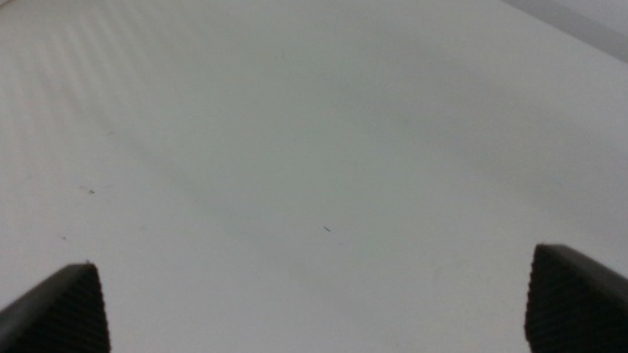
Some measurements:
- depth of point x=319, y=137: 515 mm
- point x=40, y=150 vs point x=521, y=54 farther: point x=521, y=54
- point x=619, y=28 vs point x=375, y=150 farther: point x=619, y=28
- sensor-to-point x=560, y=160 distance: 513 mm
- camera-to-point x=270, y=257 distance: 458 mm
